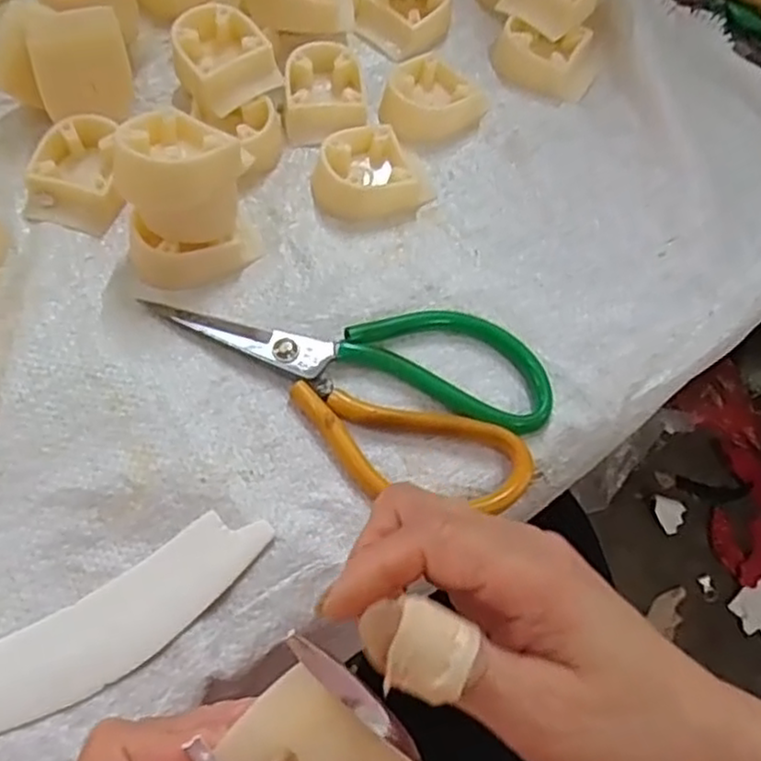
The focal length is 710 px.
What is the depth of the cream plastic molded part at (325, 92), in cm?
40.4
